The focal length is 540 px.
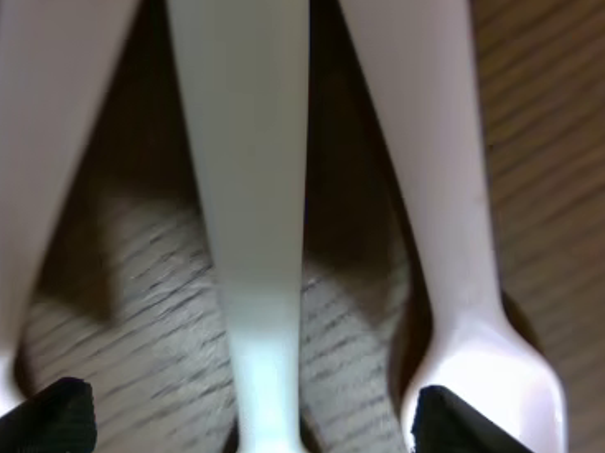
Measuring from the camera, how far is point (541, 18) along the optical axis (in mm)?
94

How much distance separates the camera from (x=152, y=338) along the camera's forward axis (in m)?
0.108

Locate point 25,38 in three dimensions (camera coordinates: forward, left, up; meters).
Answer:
(0.086, 0.047, 0.032)

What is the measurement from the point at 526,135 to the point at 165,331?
0.078m

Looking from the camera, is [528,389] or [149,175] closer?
[149,175]

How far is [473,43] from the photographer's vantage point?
3.69 inches

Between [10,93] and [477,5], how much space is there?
0.081 metres

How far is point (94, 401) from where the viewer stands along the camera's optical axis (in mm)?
112

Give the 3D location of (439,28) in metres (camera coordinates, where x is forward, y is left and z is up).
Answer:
(0.092, -0.023, 0.033)

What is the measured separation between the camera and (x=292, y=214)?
0.333 ft

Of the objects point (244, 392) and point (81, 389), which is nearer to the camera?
point (81, 389)

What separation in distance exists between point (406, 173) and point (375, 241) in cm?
1.4

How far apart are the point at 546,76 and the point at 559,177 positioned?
0.062ft

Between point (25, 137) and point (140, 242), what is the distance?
2.8cm

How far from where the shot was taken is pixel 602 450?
0.128 m

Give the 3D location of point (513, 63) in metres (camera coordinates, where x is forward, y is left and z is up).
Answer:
(0.096, -0.036, 0.028)

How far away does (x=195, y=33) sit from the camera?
0.089 m

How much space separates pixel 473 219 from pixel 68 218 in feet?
0.252

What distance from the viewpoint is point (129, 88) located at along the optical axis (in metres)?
0.091

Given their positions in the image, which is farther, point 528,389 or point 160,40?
point 528,389

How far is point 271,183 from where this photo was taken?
9.9cm
